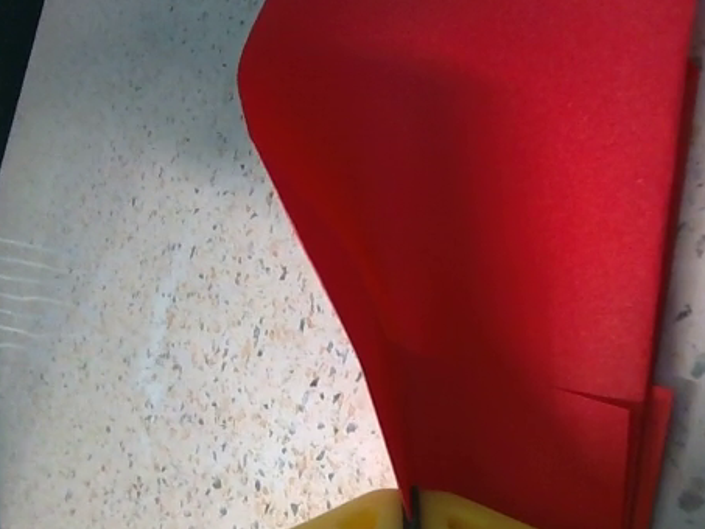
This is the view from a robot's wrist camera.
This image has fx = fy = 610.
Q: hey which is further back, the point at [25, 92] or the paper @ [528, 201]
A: The point at [25, 92]
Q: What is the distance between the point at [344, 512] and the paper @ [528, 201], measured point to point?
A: 2.1 inches
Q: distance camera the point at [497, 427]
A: 3.5 inches
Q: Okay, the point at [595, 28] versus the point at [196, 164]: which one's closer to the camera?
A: The point at [595, 28]
